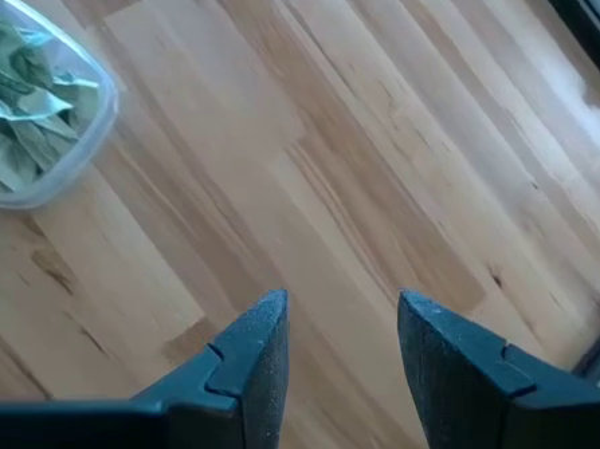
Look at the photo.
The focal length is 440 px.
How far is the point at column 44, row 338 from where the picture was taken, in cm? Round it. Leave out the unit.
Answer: 24
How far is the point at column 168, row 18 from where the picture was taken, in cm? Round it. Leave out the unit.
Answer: 30
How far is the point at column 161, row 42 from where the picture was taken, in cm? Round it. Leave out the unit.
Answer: 29
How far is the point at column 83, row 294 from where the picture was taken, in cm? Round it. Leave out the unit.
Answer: 25
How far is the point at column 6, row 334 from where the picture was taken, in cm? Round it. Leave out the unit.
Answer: 23
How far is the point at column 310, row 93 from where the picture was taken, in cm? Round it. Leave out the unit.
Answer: 31
